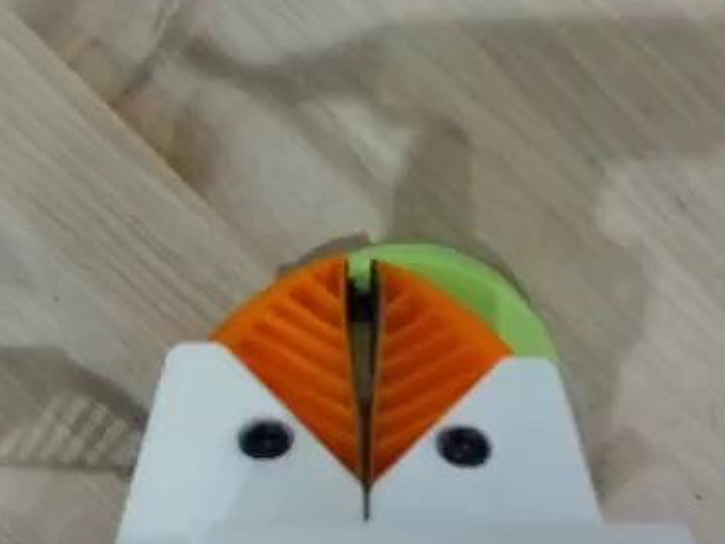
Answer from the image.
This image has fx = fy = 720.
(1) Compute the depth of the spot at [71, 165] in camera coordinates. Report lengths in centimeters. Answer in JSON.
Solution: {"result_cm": 22.4}
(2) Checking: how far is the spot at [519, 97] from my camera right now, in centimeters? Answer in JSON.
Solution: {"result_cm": 21.1}
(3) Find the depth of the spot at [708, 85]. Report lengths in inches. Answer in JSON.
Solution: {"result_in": 8.1}
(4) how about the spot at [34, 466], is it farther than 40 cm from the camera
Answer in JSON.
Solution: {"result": false}
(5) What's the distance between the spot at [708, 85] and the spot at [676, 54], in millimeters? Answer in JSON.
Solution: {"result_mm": 13}
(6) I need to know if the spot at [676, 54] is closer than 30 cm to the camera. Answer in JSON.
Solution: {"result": true}
